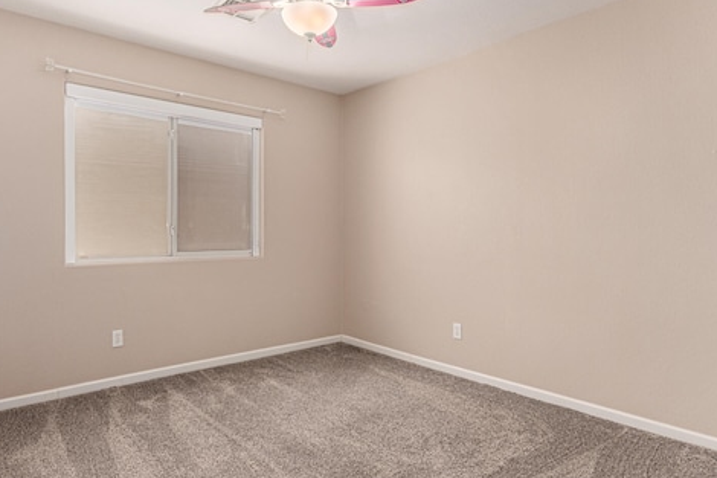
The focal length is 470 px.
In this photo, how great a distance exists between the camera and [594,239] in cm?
307

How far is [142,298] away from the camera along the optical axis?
11.3 ft

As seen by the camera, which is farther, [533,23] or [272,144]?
[272,144]

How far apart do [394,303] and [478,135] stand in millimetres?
1648

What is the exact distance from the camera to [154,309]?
3.51 m

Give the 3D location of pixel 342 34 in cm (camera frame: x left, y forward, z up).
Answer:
(12, 327, 144)

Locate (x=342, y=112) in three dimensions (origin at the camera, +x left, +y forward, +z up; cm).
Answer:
(18, 479, 131)

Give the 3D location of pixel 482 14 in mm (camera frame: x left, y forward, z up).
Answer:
(-783, 3033, 1432)

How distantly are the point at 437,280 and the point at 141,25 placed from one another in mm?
2941

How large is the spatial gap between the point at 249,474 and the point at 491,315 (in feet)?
7.05

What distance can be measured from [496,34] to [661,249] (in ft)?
5.80

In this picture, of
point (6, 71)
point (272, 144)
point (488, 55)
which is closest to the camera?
point (6, 71)

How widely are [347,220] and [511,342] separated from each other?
6.57ft

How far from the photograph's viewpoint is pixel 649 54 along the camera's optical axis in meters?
2.81

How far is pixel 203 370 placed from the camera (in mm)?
3743

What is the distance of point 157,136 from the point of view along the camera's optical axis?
3530 mm

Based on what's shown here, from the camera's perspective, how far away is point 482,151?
12.0 ft

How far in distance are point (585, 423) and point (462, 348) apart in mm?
1044

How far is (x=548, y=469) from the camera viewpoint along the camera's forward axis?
93.0 inches

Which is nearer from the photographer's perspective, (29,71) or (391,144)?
(29,71)

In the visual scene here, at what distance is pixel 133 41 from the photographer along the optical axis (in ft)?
10.9

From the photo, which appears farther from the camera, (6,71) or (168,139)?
(168,139)

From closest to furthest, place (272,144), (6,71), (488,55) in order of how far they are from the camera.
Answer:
(6,71)
(488,55)
(272,144)
